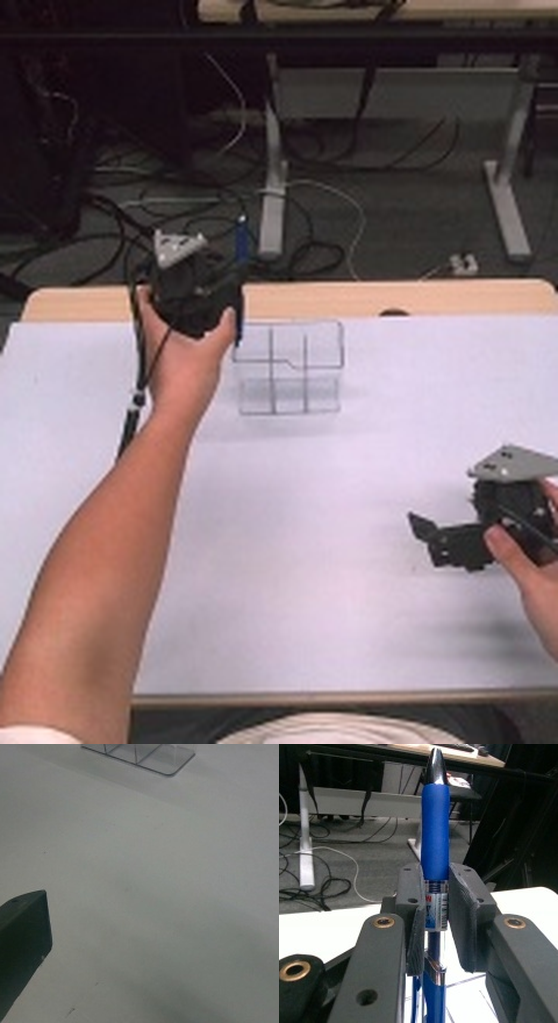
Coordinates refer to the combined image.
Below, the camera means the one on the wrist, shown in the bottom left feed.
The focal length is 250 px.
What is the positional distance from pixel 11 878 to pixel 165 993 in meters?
0.137

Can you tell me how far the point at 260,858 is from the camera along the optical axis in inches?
7.46

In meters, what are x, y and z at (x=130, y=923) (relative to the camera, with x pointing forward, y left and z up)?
(0.164, 0.005, -0.026)

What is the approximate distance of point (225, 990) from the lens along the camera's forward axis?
0.137m

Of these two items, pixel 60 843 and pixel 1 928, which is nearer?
pixel 1 928

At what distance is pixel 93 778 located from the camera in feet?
0.856

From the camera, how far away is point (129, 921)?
164 mm

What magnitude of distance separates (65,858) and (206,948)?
0.405ft

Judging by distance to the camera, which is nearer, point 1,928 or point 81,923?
point 1,928

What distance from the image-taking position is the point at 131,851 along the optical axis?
20.0cm

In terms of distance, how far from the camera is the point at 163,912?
167mm

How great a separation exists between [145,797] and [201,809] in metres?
0.054

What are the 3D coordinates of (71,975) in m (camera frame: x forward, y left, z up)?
(0.146, 0.039, -0.053)

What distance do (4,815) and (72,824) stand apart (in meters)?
0.067

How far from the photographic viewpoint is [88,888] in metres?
0.181

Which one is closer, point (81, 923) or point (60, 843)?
point (81, 923)

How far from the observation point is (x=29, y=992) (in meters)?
0.141
